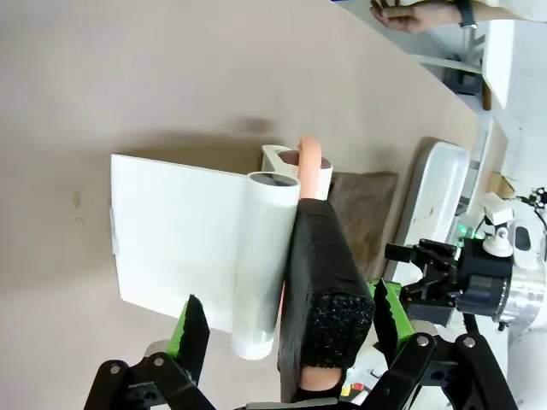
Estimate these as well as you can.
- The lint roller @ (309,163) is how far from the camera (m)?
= 0.186
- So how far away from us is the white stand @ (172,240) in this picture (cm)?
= 16.8
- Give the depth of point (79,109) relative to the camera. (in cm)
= 13.7
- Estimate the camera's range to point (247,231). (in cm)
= 14.6
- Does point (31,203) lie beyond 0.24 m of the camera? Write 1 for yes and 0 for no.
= 0
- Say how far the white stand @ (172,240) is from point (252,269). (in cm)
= 5.3
